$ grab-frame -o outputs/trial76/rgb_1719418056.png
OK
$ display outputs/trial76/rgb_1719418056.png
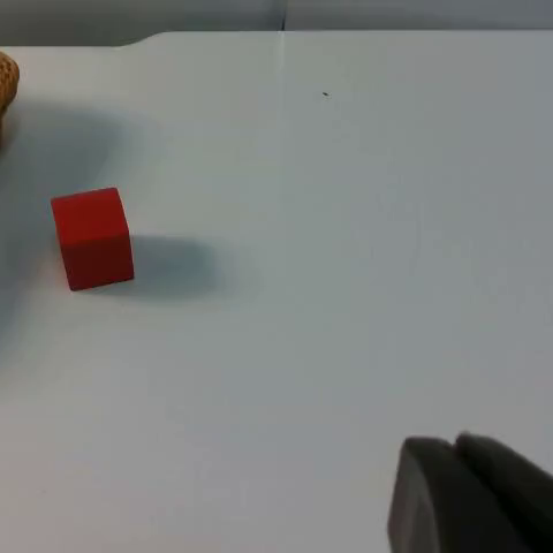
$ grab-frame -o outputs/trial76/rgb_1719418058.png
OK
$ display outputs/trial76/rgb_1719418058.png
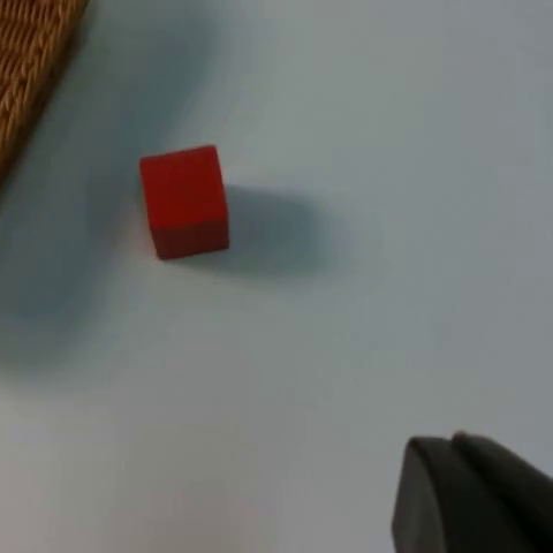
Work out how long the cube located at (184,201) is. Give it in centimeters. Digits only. 6.9
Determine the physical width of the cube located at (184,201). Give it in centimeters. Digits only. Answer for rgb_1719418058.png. 4.8
